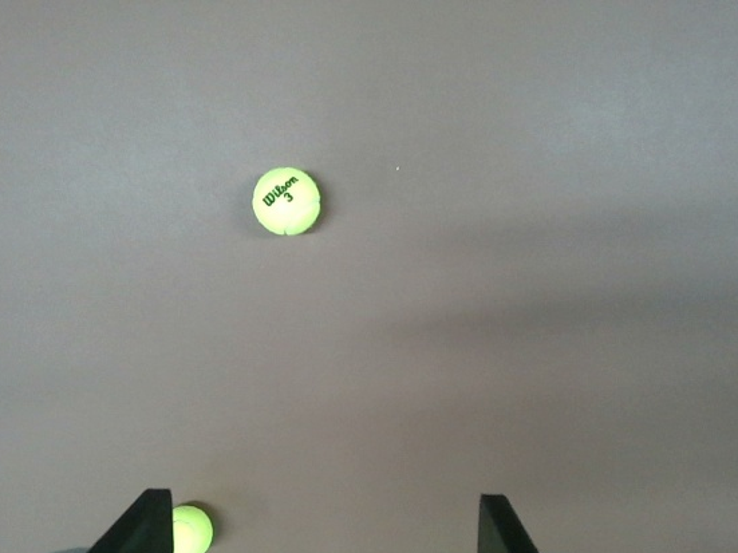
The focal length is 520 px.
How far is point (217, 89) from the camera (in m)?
0.539
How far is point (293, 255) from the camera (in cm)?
58.2
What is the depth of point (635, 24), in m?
0.528
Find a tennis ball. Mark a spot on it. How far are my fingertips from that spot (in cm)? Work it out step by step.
Where the fingertips would meet: at (326, 523), depth ≈ 16.4 cm
Tennis ball: at (284, 193), depth ≈ 50.8 cm
Forward = object depth − fingertip depth = 50.8 − 16.4 = 34.4 cm
Right of the fingertips ≈ -6.3 cm
Down from the fingertips ≈ -19.3 cm
Straight-line distance = √(forward² + right² + down²) = √(34.4² + (-6.3)² + (-19.3)²) = 39.9 cm
